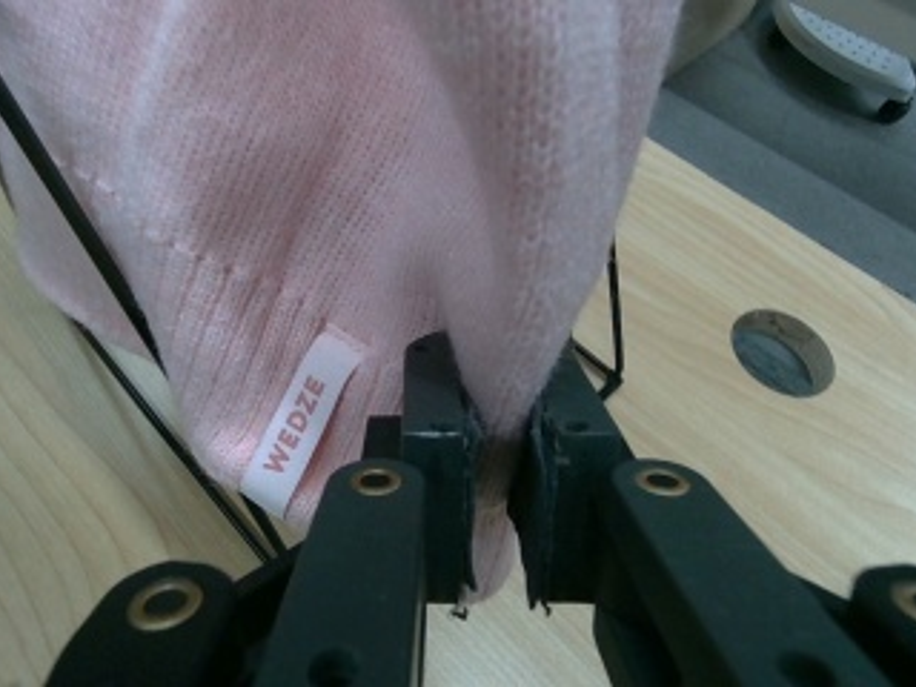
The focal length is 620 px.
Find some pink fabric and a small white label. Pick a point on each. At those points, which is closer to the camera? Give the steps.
Pink fabric: at (344, 164), depth ≈ 10.2 cm
Small white label: at (333, 359), depth ≈ 12.3 cm
Comparison: 10.2 < 12.3
Closer: pink fabric
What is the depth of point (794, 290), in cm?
31.6
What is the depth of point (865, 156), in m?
1.358
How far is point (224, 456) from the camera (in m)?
0.137
